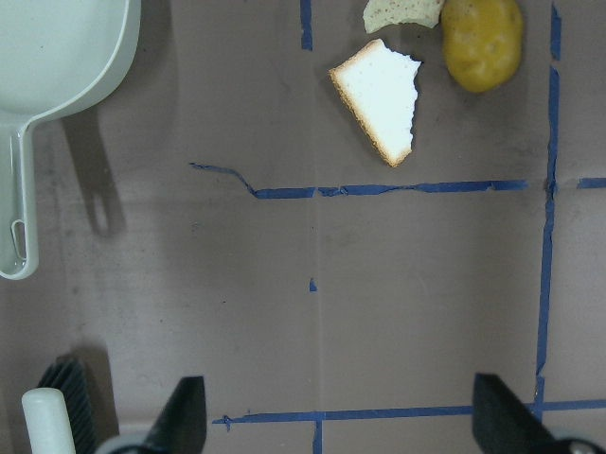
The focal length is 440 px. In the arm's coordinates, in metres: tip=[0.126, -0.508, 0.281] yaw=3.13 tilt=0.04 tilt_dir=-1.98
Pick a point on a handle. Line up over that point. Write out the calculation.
Handle: pixel (17, 189)
Spot straight below the gripper: (313, 261)
Gap right in the image ~ -0.245 m
Gap up in the image ~ 0.079 m
Image right, in the arm's axes = (cos(yaw), sin(yaw)) = (cos(3.13), sin(3.13)) = (-1.000, 0.012)
Image up, in the arm's axes = (-sin(yaw), cos(yaw)) = (-0.012, -1.000)
Move = gap right * image right + gap up * image up = -0.245 * (-1.000, 0.012) + 0.079 * (-0.012, -1.000) = (0.244, -0.082) m
Goal = tip + move = (0.126, -0.508) + (0.244, -0.082) = (0.370, -0.590) m
Length of the move = sqrt(0.244**2 + (-0.082)**2) = 0.257 m
Lined up before moving (within 0.02 m)? 0.257 >= 0.02, so no
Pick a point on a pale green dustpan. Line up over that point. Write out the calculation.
Pale green dustpan: pixel (66, 49)
Spot straight below the gripper: (313, 261)
Gap right in the image ~ -0.228 m
Gap up in the image ~ 0.210 m
Image right, in the arm's axes = (cos(yaw), sin(yaw)) = (cos(3.13), sin(3.13)) = (-1.000, 0.012)
Image up, in the arm's axes = (-sin(yaw), cos(yaw)) = (-0.012, -1.000)
Move = gap right * image right + gap up * image up = -0.228 * (-1.000, 0.012) + 0.210 * (-0.012, -1.000) = (0.225, -0.213) m
Goal = tip + move = (0.126, -0.508) + (0.225, -0.213) = (0.351, -0.721) m
Length of the move = sqrt(0.225**2 + (-0.213)**2) = 0.310 m
Lined up before moving (within 0.02 m)? 0.310 >= 0.02, so no
